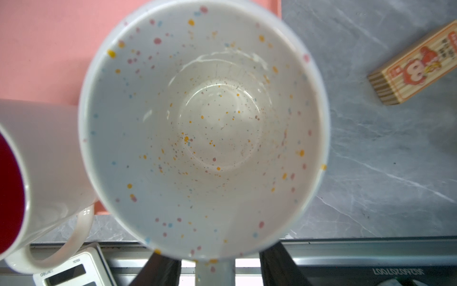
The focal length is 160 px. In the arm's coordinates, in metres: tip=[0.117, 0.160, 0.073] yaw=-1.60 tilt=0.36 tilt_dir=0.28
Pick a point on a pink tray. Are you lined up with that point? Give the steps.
Pink tray: pixel (53, 34)
Going straight down, the gripper lands at: (228, 184)
Gap right in the image ≈ -0.168 m
Gap up in the image ≈ 0.135 m
Image right, in the arm's axes = (cos(yaw), sin(yaw)) = (cos(-1.60), sin(-1.60)) = (-0.029, -1.000)
Image up, in the arm's axes = (-sin(yaw), cos(yaw)) = (1.000, -0.029)
Move = gap right × image right + gap up × image up = -0.168 × (-0.029, -1.000) + 0.135 × (1.000, -0.029) = (0.140, 0.164) m
Target = tip + move = (0.117, 0.160) + (0.140, 0.164) = (0.257, 0.324) m
Distance to move = √(0.140² + 0.164²) = 0.216 m
Lined up (within 0.02 m)? 0.216 ≥ 0.02, so no
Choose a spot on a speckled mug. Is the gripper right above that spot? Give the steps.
Speckled mug: pixel (205, 120)
Going straight down, the gripper lands at: (228, 184)
Gap right in the image ≈ -0.020 m
Gap up in the image ≈ 0.058 m
Image right, in the arm's axes = (cos(yaw), sin(yaw)) = (cos(-1.60), sin(-1.60)) = (-0.029, -1.000)
Image up, in the arm's axes = (-sin(yaw), cos(yaw)) = (1.000, -0.029)
Move = gap right × image right + gap up × image up = -0.020 × (-0.029, -1.000) + 0.058 × (1.000, -0.029) = (0.059, 0.018) m
Target = tip + move = (0.117, 0.160) + (0.059, 0.018) = (0.176, 0.178) m
Distance to move = √(0.059² + 0.018²) = 0.062 m
Lined up (within 0.02 m)? 0.062 ≥ 0.02, so no
